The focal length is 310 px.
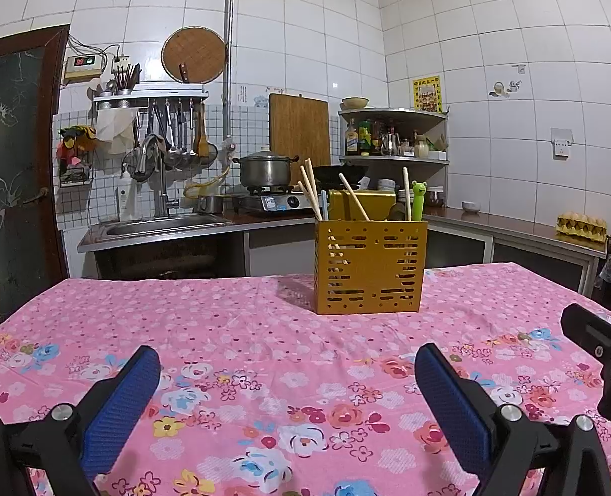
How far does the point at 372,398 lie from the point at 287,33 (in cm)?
208.6

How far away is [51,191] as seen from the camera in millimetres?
1126

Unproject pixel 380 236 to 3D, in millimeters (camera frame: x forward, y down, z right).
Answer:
(400, -16, 98)

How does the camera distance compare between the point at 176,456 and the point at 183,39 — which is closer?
the point at 176,456

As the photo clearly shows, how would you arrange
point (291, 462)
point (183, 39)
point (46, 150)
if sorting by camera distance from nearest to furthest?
point (291, 462)
point (46, 150)
point (183, 39)

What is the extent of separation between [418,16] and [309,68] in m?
1.053

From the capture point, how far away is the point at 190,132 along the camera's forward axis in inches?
56.47

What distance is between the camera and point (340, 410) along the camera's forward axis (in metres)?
0.231

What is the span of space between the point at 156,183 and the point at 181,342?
51.08 inches

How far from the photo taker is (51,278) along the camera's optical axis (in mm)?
1196

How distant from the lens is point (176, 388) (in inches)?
9.72

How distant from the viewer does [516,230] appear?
3.643ft

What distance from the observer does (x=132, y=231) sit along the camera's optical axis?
3.573 ft

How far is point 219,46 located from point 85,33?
0.770 m

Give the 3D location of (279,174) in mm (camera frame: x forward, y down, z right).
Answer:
(1405, -340, -116)

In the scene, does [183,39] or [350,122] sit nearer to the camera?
[183,39]

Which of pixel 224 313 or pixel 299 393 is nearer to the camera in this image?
pixel 299 393

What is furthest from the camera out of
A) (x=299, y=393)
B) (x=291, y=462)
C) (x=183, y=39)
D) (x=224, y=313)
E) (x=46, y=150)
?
(x=183, y=39)

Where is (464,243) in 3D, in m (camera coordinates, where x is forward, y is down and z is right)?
(1.341, -0.029, 0.758)

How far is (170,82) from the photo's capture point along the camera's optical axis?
4.429 ft

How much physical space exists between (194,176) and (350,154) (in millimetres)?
1046

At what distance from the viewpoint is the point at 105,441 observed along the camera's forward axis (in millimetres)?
59

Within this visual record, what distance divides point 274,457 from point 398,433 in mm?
96
